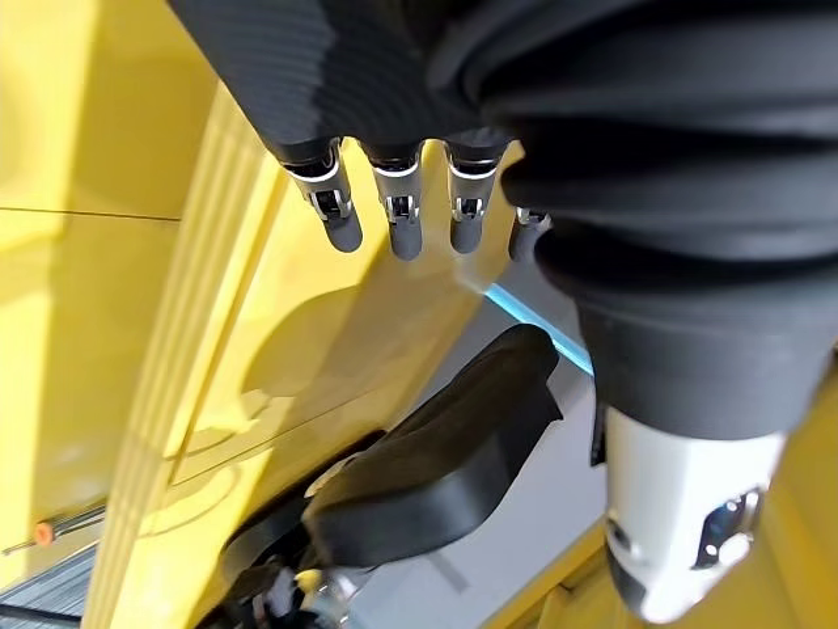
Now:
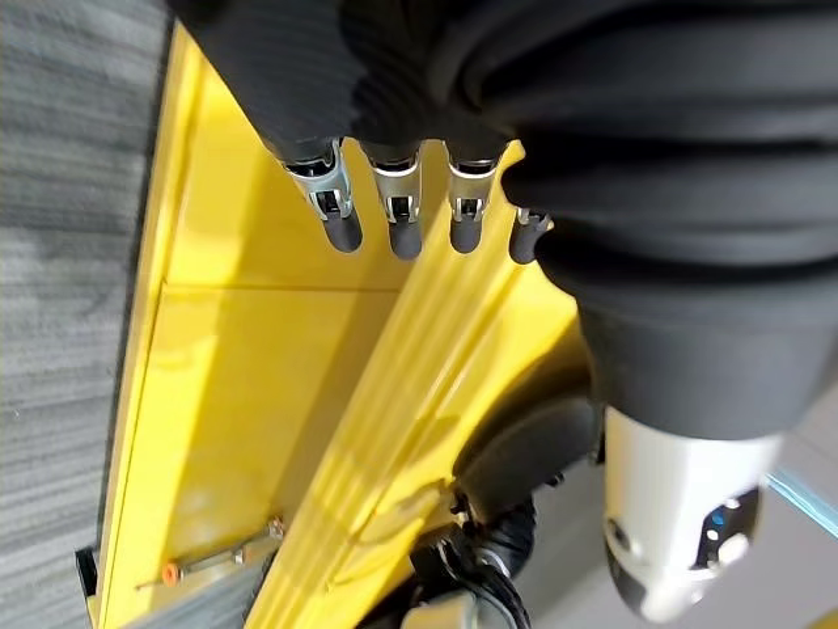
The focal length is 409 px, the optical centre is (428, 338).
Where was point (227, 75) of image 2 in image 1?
on the gripper
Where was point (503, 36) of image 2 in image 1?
on the gripper
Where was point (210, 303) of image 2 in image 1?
[39, 232]
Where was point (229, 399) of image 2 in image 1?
[85, 341]
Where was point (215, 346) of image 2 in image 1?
[56, 281]
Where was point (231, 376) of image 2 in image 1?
[82, 316]
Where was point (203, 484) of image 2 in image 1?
[68, 436]
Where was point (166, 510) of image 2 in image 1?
[28, 466]
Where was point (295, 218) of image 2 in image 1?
[136, 134]
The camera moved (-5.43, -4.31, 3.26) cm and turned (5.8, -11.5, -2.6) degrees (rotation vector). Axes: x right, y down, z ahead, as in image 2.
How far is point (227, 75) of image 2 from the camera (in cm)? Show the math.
In image 1: it moves with the camera, so can't triangulate
Depth by eye ~ 7.4 cm
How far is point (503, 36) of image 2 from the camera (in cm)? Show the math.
In image 1: it moves with the camera, so can't triangulate
Depth by eye ~ 5.0 cm
